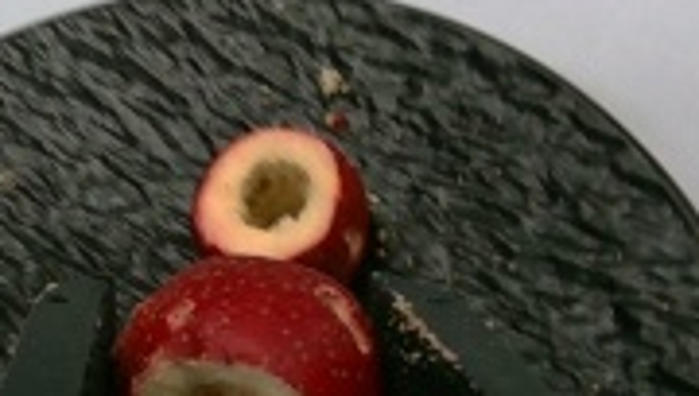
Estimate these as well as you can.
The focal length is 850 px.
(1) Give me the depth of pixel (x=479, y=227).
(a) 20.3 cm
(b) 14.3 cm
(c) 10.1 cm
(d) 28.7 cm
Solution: (b) 14.3 cm
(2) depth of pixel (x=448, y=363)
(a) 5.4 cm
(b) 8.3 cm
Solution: (b) 8.3 cm
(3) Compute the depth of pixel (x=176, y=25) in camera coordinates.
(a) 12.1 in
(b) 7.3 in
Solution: (b) 7.3 in
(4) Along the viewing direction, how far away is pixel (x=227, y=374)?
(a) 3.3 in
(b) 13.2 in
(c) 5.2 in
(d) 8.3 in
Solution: (a) 3.3 in
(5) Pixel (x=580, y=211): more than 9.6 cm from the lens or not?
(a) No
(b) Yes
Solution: (b) Yes
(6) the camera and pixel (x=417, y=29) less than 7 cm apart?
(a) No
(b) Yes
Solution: (a) No
